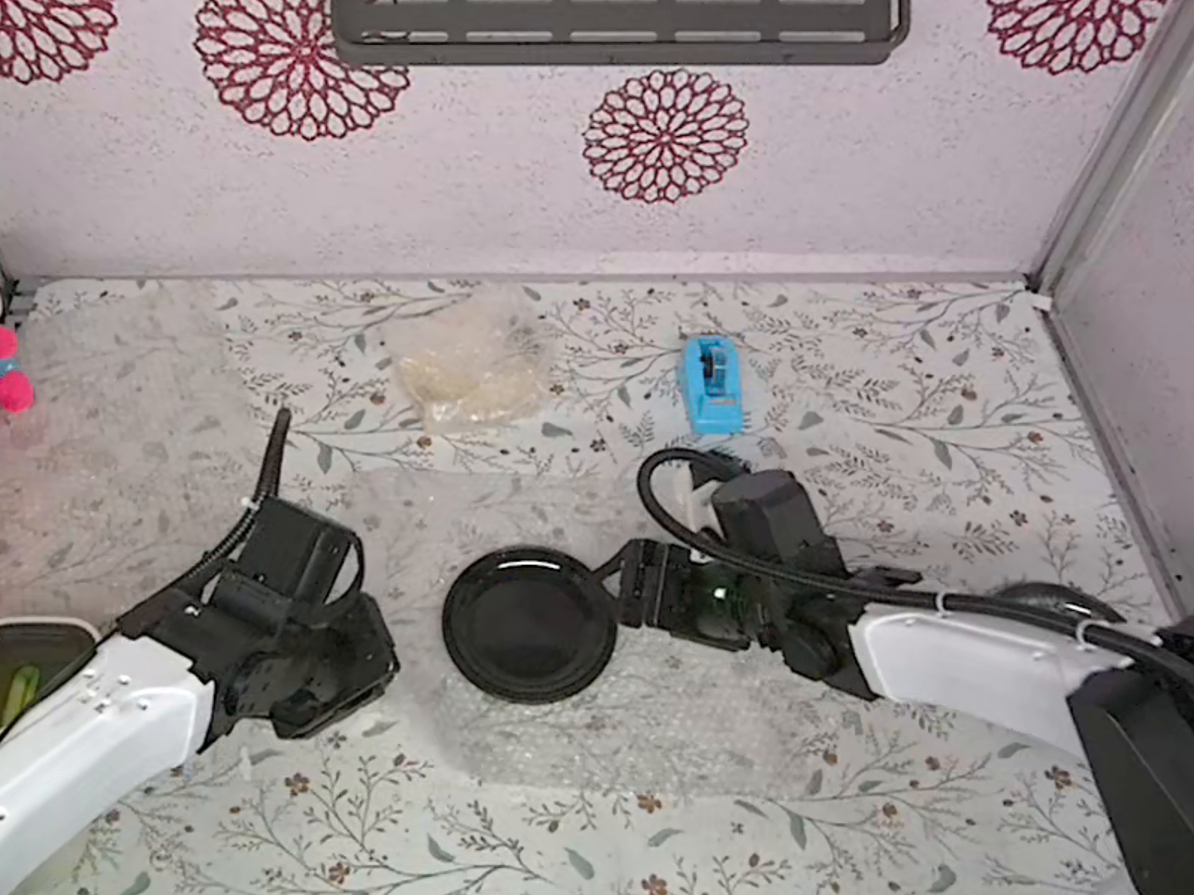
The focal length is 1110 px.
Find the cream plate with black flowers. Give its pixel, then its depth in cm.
(466, 356), 111.7 cm
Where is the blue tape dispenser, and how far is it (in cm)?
(715, 369), 110.6 cm
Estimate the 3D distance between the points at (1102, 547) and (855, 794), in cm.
36.0
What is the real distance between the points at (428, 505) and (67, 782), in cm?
56.6
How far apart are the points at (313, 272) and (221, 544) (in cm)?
62.8
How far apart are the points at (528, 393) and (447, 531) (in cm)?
16.6
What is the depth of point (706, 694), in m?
0.93
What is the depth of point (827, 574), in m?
0.75
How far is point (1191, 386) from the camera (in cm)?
108.5
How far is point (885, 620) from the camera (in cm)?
64.9
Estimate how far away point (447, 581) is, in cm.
99.3
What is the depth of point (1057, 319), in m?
1.28
